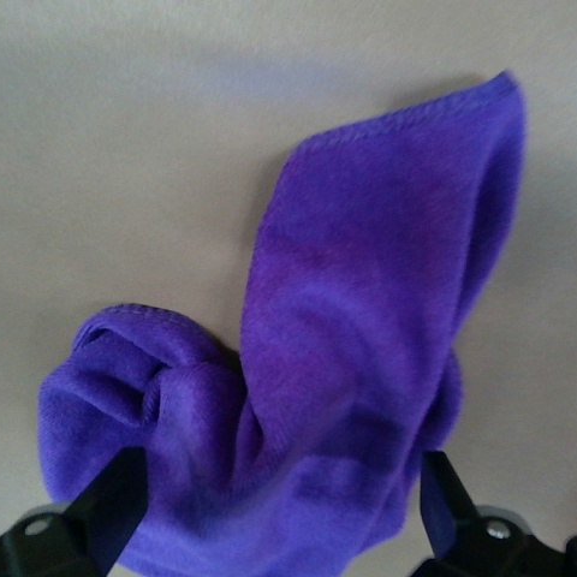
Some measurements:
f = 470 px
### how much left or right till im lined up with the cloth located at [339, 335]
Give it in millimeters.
right 17 mm

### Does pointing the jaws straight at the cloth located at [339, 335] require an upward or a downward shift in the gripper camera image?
up

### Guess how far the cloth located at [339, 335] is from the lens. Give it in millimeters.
143 mm

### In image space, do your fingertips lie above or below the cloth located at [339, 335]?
below

